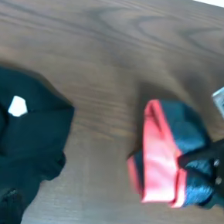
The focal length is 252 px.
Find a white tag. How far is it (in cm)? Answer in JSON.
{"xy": [17, 106], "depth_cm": 38.9}
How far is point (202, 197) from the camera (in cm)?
30.5
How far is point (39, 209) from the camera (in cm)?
37.5
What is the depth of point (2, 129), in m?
0.366
